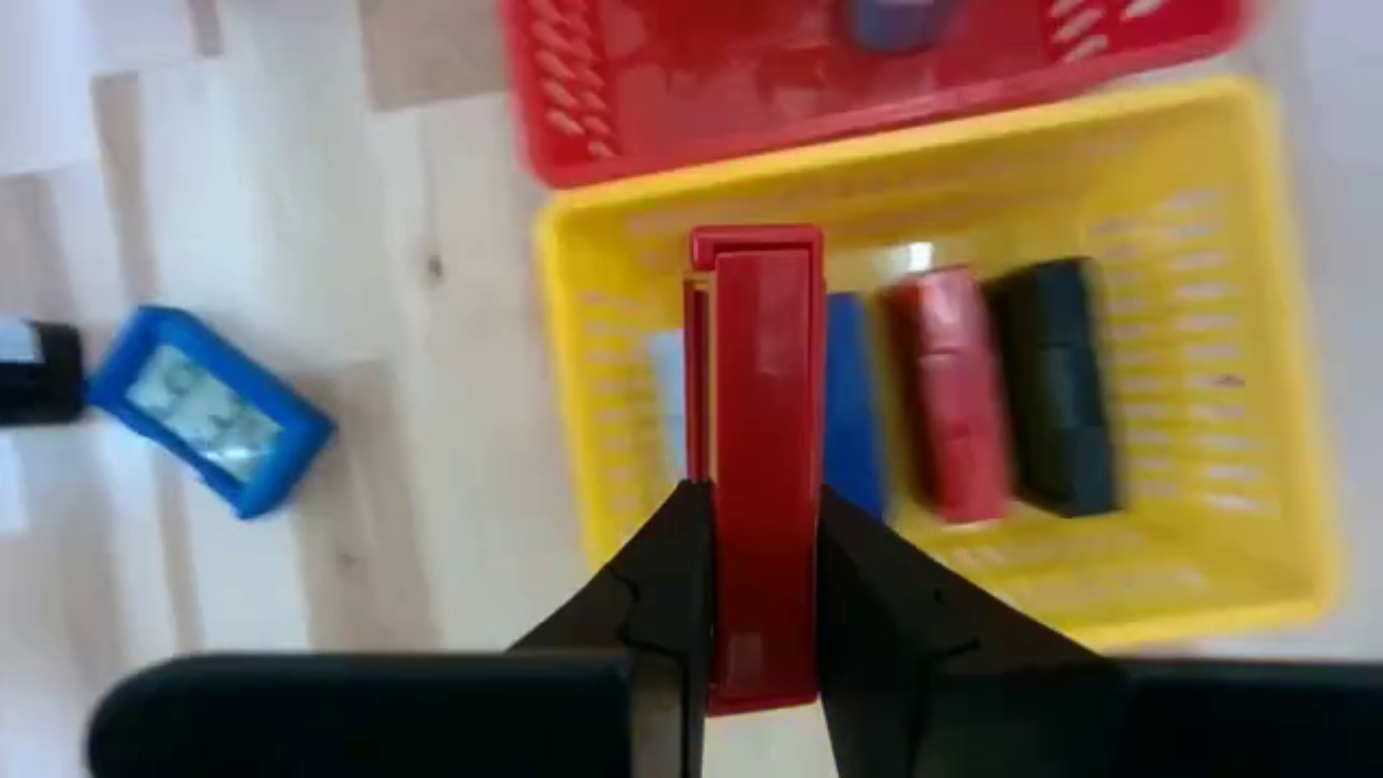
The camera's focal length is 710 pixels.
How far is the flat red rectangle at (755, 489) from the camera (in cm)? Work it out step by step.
Real size ≈ 6.1 cm
Edges: (755, 225), (755, 712)
Apparent size = 712 − 225 = 487 px
Depth = focal length × real size / apparent size = 710 × 6.1 / 487 = 8.9 cm
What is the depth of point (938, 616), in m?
0.066
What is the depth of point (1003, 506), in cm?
16.9
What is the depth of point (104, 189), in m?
0.219
